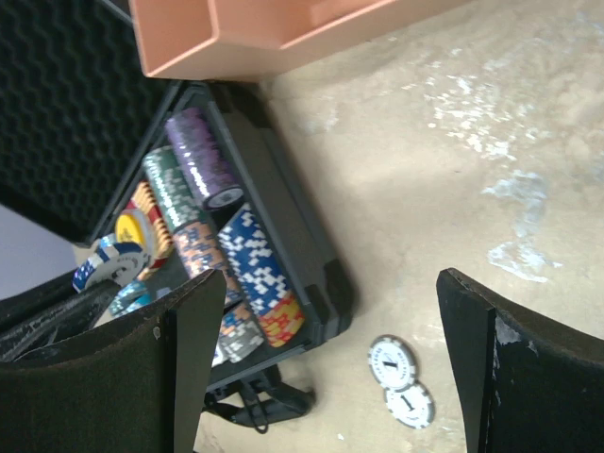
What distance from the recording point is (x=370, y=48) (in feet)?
0.831

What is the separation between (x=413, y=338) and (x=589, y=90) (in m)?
0.178

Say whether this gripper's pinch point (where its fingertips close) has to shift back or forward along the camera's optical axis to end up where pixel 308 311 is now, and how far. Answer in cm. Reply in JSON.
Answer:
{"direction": "forward", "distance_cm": 11.6}

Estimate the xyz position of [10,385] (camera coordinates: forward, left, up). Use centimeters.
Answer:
(5.4, 3.7, -2.0)

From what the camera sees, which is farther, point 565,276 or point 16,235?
point 16,235

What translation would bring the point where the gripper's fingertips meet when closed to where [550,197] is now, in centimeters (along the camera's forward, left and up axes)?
(4.7, -11.5, 3.2)

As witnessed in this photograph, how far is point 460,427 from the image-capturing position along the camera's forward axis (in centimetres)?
26.0

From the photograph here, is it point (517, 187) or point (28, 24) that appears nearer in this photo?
point (517, 187)

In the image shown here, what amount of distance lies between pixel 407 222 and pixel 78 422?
0.220 meters

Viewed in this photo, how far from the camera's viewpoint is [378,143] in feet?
0.863

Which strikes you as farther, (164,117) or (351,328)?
(164,117)

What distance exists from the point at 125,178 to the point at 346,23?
0.276 metres

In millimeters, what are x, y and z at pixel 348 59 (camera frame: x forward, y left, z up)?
(267, -31, 108)

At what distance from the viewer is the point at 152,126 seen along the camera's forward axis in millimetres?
351

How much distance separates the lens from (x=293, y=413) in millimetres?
358

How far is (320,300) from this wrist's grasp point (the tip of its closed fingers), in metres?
0.121

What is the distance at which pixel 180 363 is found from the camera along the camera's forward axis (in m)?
0.109

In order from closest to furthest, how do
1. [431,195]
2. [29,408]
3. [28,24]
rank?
[29,408], [431,195], [28,24]

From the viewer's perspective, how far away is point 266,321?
279mm

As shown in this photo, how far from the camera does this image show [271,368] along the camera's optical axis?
0.323 metres

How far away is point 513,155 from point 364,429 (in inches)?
9.49

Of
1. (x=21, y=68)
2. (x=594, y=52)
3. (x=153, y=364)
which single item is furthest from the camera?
(x=21, y=68)

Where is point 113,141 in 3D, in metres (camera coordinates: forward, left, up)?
(0.400, 0.176, 0.080)

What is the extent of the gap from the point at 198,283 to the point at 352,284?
7.52 inches

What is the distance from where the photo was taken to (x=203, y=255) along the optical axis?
0.318 metres

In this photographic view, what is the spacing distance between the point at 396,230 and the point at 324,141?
84 mm

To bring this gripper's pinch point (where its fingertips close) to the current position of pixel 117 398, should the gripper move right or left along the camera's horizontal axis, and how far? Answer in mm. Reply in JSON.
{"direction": "left", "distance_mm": 45}
